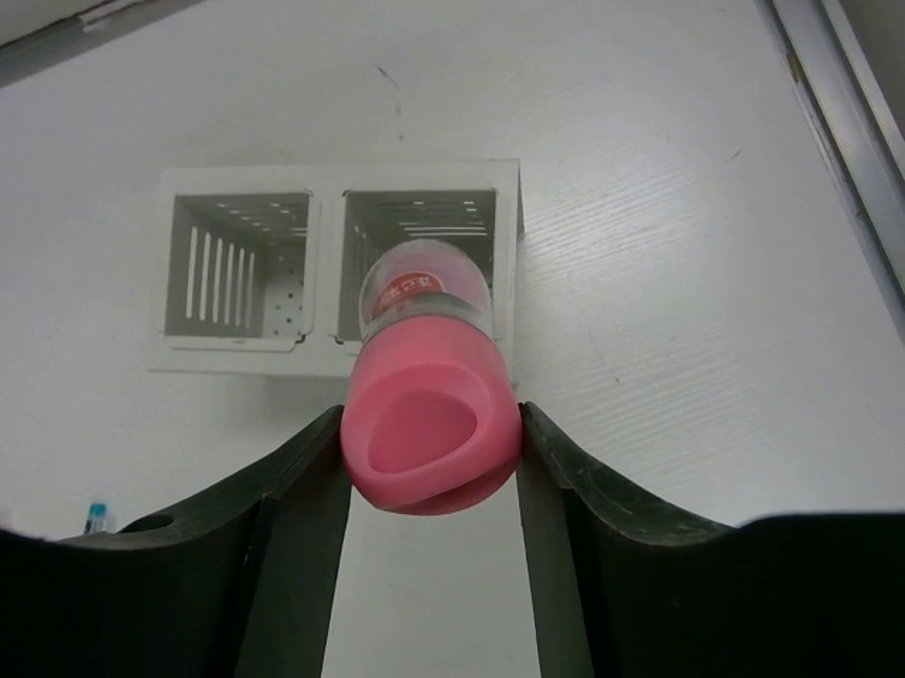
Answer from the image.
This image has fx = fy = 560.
Q: Compared to 20 mm, is the pink cap wider?
a. No b. Yes
A: b
